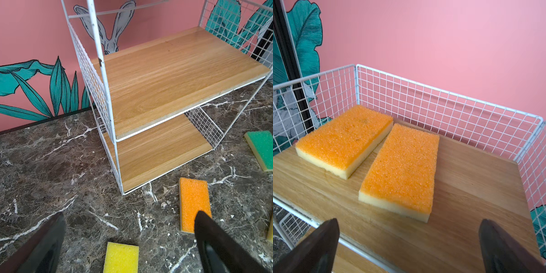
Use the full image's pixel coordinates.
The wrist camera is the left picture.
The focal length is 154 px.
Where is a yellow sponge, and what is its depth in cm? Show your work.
Position in the image: (120, 257)
Opposite edges: (105, 257), (138, 259)
Apparent span = sqrt((138 - 105)^2 + (259 - 257)^2) = 33 px
True span: about 6.8 cm
Depth = focal length * true span / apparent span = 154 * 6.8 / 33 = 31.7 cm
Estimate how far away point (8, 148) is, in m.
0.497
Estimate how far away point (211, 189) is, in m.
0.407
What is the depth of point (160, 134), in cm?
49.1
